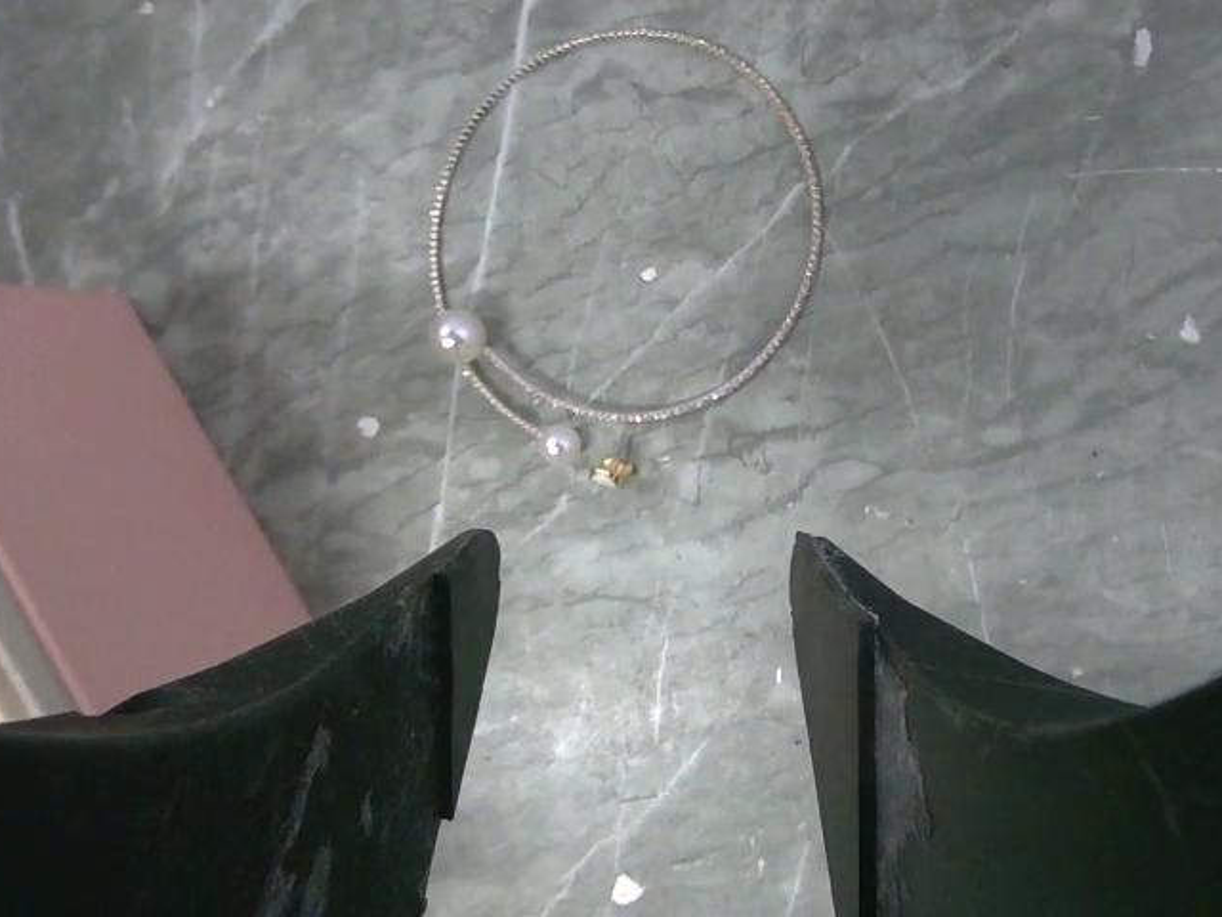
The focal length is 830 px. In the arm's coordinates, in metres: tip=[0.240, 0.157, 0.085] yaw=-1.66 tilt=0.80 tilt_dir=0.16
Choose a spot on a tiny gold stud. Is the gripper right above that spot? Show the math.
Tiny gold stud: at (611, 472)
Where the gripper would land: (727, 493)
Error right in the picture ~ -0.031 m
Error up in the picture ~ 0.005 m
Picture right, in the arm's axes = (cos(yaw), sin(yaw)) = (cos(-1.66), sin(-1.66)) = (-0.089, -0.996)
Picture up, in the arm's axes = (-sin(yaw), cos(yaw)) = (0.996, -0.089)
Move = error right * picture right + error up * picture up = -0.031 * (-0.089, -0.996) + 0.005 * (0.996, -0.089) = (0.008, 0.030) m
Goal = tip + move = (0.240, 0.157) + (0.008, 0.030) = (0.248, 0.187) m
Distance to move = sqrt(0.008**2 + 0.030**2) = 0.031 m
Lined up (within 0.02 m)? 0.031 >= 0.02, so no
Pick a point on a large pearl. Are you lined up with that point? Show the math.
Large pearl: at (455, 329)
Where the gripper would land: (727, 493)
Error right in the picture ~ -0.073 m
Error up in the picture ~ 0.044 m
Picture right, in the arm's axes = (cos(yaw), sin(yaw)) = (cos(-1.66), sin(-1.66)) = (-0.089, -0.996)
Picture up, in the arm's axes = (-sin(yaw), cos(yaw)) = (0.996, -0.089)
Move = error right * picture right + error up * picture up = -0.073 * (-0.089, -0.996) + 0.044 * (0.996, -0.089) = (0.050, 0.069) m
Goal = tip + move = (0.240, 0.157) + (0.050, 0.069) = (0.290, 0.226) m
Distance to move = sqrt(0.050**2 + 0.069**2) = 0.085 m
Lined up (within 0.02 m)? 0.085 >= 0.02, so no
